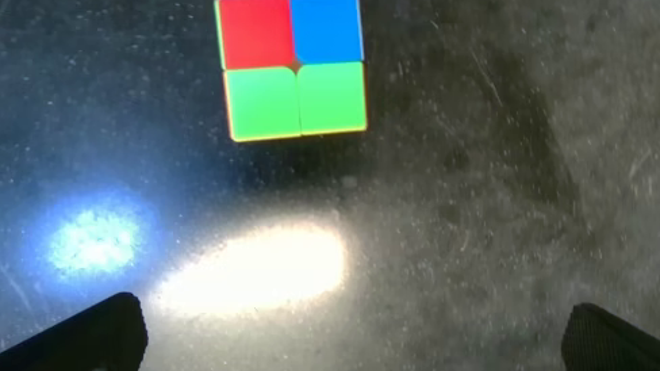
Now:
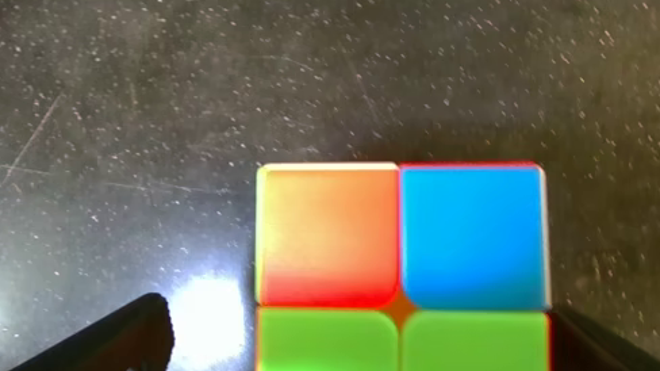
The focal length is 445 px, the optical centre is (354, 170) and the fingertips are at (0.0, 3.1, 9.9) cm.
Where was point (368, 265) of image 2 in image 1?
[277, 44]
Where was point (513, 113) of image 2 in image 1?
out of view
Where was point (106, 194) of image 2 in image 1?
[78, 44]
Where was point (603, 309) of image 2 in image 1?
[404, 91]
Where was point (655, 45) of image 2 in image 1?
out of view
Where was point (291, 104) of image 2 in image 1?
out of view
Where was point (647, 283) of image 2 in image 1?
[425, 75]
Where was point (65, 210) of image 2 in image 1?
[46, 58]
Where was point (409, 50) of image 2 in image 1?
out of view
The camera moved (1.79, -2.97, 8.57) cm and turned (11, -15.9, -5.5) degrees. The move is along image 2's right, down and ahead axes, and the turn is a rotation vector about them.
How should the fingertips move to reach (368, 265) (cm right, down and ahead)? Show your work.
Same point in image 1: (277, 44)
Lens distortion: small
Without the rotation = (277, 44) rotated by (-11, 15.9, 5.5) degrees = (410, 133)
Shift in y = 133 - 265 = -132 px
Pixels from centre = 133 - 170 = -37 px
Depth = (focal length * move down - pixels from centre * move ahead) / shift = (445 * (-2.97) - (-37) * 8.57) / (-132) = (-1321.65 - (-317.09)) / (-132) = -1004.56 / (-132) = 7.6 cm
Right of the camera = (x - centre x) * depth / focal length = (368 - 354) * 7.6 / 445 = 0.2 cm
Down from the camera = (y - centre y) * depth / focal length = (265 - 170) * 7.6 / 445 = 1.6 cm
Offset = (right, down, depth) - fingertips = (0.2, 1.6, 7.6) - (0.0, 3.1, 9.9) = (0.2, -1.5, -2.3) cm
Between the fingers? no
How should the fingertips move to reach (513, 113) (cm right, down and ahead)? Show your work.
Same point in image 1: out of view, so can't triangulate
Depth: about 12.5 cm
Right of the camera = (x - centre x) * depth / focal length = (513 - 354) * 12.5 / 445 = 4.5 cm
Down from the camera = (y - centre y) * depth / focal length = (113 - 170) * 12.5 / 445 = -1.6 cm
Offset = (right, down, depth) - fingertips = (4.5, -1.6, 12.5) - (0.0, 3.1, 9.9) = (4.5, -4.7, 2.6) cm
Between the fingers? no
